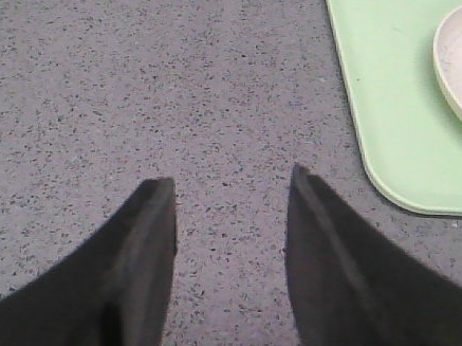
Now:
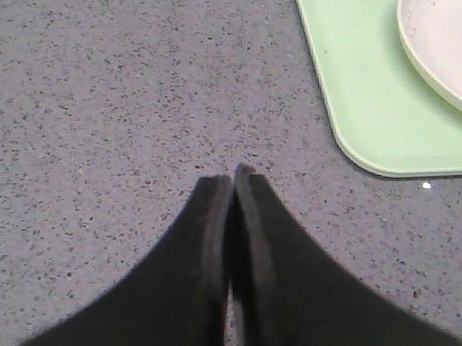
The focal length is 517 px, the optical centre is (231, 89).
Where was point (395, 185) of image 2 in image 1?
[423, 222]
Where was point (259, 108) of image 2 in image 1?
[289, 130]
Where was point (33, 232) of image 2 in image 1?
[61, 234]
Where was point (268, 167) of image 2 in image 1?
hidden
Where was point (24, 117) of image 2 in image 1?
[59, 120]
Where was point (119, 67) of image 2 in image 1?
[154, 77]
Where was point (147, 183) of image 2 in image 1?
hidden
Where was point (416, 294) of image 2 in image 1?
hidden
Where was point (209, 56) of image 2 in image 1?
[242, 74]
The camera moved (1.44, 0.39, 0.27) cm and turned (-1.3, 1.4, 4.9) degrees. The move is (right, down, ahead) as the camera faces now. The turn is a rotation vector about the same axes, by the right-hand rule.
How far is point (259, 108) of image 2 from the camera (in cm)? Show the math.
In image 1: (289, 130)
Lens distortion: small
Without the rotation = (289, 130) rotated by (1.3, -1.4, -4.9) degrees = (279, 114)
Disparity in x = 279 - 259 = 20 px
Pixels from centre = 279 - 231 = 48 px
Depth = (focal length * move right - pixels from centre * move ahead) / disparity = (517 * 1.44 - 48 * 0.27) / 20 = (744.48 - 12.96) / 20 = 731.52 / 20 = 36.6 cm
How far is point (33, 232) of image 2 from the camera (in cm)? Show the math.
In image 1: (61, 234)
Lens distortion: small
Without the rotation = (61, 234) rotated by (1.3, -1.4, -4.9) degrees = (61, 237)
Disparity in x = 61 - 33 = 28 px
Pixels from centre = 61 - 231 = -170 px
Depth = (focal length * move right - pixels from centre * move ahead) / disparity = (517 * 1.44 - (-170) * 0.27) / 28 = (744.48 - (-45.9)) / 28 = 790.38 / 28 = 28.2 cm
